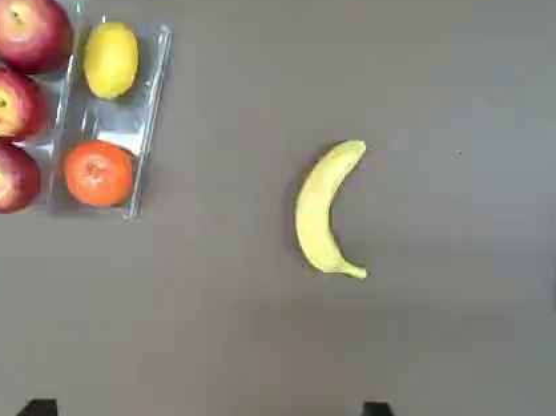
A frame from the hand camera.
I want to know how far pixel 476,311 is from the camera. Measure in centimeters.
I'd estimate 68.7 centimetres.
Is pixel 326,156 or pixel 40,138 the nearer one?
The nearer one is pixel 40,138.
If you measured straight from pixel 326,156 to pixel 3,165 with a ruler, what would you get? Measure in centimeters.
About 36.5 centimetres.
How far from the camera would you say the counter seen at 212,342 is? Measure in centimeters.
The camera is 65.3 centimetres from the counter seen at 212,342.
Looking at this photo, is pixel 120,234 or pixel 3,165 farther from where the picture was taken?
Farther: pixel 120,234
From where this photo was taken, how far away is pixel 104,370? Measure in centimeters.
63.9 centimetres from the camera.
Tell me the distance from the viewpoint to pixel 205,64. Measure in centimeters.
The depth is 63.9 centimetres.
